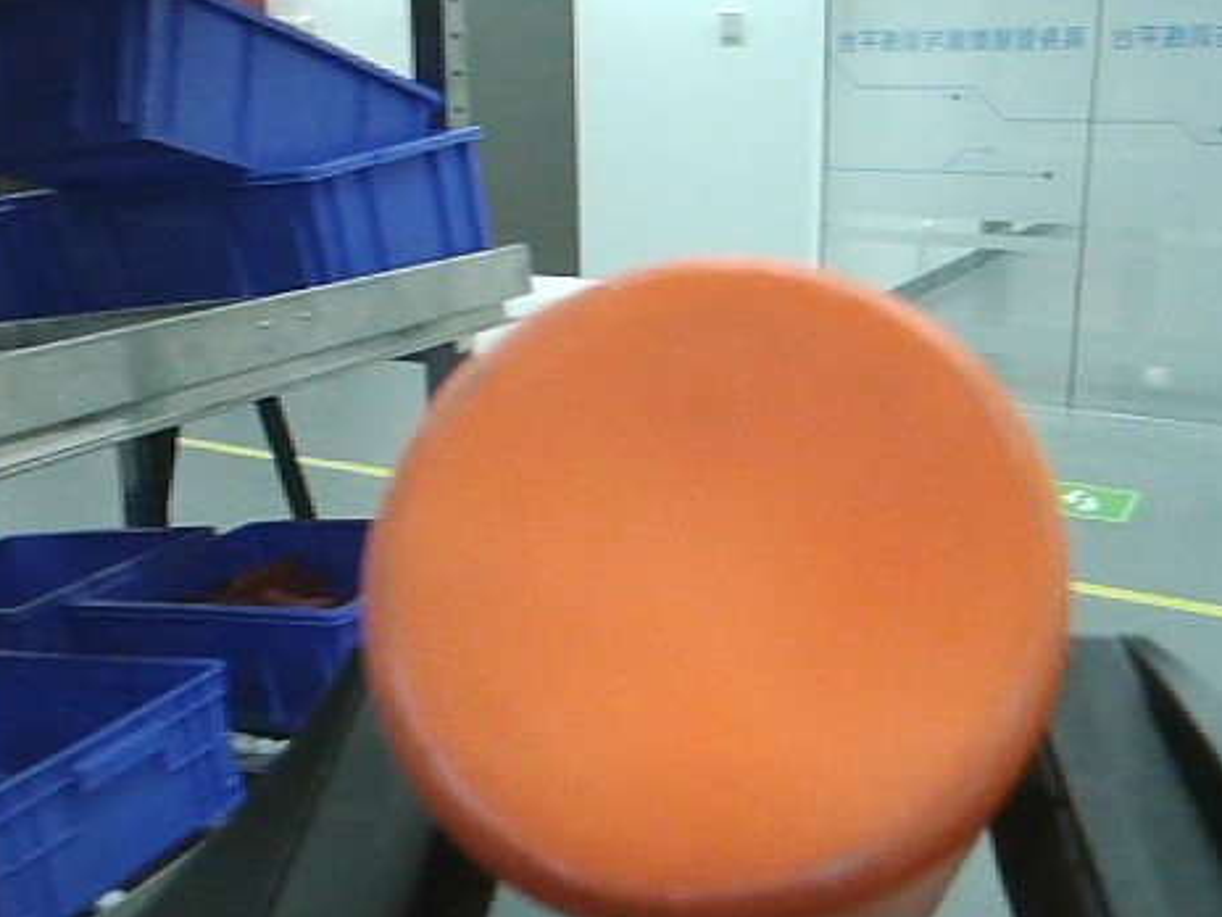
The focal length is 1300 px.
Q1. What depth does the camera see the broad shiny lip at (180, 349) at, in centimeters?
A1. 102.6 centimeters

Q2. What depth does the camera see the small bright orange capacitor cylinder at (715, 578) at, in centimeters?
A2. 8.0 centimeters

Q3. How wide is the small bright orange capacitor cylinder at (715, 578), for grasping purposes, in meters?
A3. 0.043 meters

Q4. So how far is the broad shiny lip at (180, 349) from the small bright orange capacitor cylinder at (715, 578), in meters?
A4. 1.039 meters

